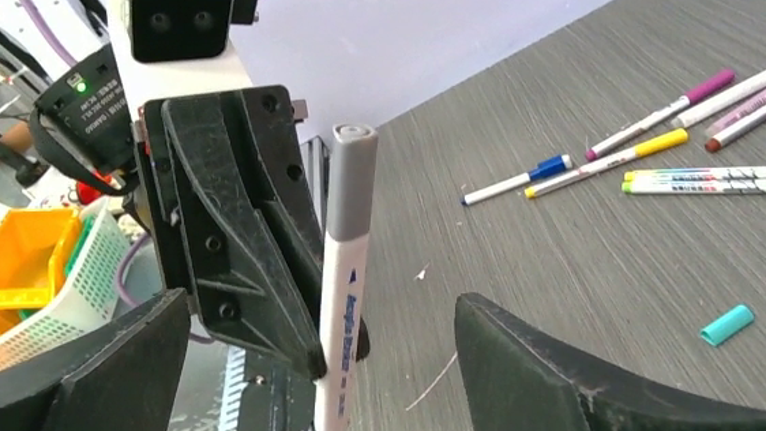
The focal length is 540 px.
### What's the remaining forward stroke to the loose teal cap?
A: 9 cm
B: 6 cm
A: 9 cm

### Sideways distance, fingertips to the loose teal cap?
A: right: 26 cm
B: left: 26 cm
A: right: 26 cm

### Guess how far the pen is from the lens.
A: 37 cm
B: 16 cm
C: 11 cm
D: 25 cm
B: 16 cm

